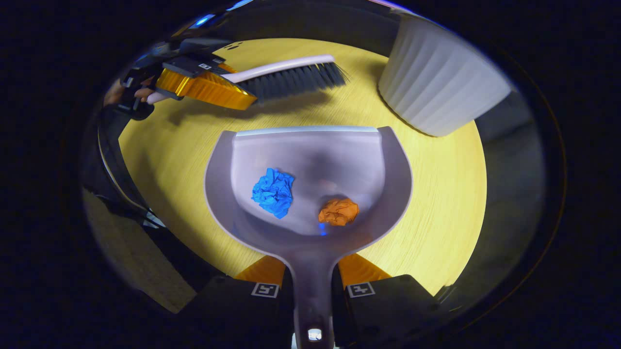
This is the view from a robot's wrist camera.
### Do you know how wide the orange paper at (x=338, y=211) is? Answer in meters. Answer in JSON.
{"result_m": 0.041}

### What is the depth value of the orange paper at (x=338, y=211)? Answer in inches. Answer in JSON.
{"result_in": 6.0}

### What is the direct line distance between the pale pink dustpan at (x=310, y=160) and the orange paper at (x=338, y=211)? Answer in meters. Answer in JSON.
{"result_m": 0.072}

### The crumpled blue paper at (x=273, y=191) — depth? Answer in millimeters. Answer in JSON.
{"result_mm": 165}

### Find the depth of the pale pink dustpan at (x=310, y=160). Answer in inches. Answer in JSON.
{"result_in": 6.9}

